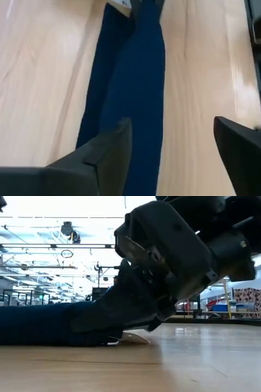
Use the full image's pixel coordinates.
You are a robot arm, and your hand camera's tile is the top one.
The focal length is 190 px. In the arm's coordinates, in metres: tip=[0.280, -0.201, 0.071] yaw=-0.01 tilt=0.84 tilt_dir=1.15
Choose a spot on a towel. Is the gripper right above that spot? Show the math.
Towel: pixel (138, 86)
Going straight down, the gripper lands at: (130, 147)
Error right in the picture: about 0.002 m
Error up in the picture: about 0.058 m
Picture right, in the arm's axes = (cos(yaw), sin(yaw)) = (cos(-0.01), sin(-0.01)) = (1.000, -0.010)
Picture up, in the arm's axes = (-sin(yaw), cos(yaw)) = (0.010, 1.000)
Move = error right * picture right + error up * picture up = 0.002 * (1.000, -0.010) + 0.058 * (0.010, 1.000) = (0.003, 0.058) m
Target = tip + move = (0.280, -0.201) + (0.003, 0.058) = (0.283, -0.143) m
Distance to move = sqrt(0.003^2 + 0.058^2) = 0.058 m
Lined up (within 0.02 m)? 0.058 >= 0.02, so no
